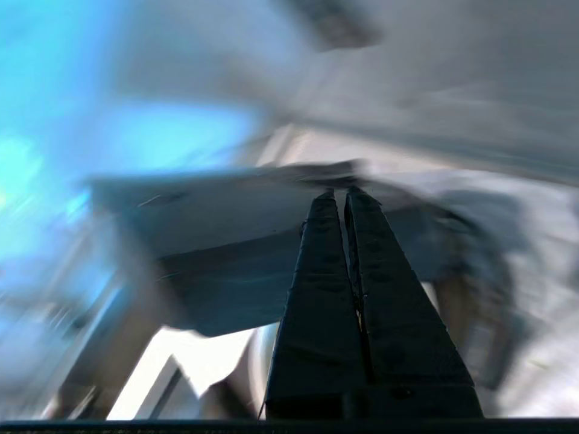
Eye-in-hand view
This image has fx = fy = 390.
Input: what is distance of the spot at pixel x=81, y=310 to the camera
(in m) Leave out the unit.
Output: 1.32
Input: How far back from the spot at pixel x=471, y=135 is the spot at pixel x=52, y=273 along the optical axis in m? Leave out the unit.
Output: 0.77
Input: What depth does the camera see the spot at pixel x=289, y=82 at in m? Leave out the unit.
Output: 0.71
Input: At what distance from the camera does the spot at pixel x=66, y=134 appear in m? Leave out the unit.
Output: 0.73
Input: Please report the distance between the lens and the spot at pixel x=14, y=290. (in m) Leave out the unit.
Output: 1.21
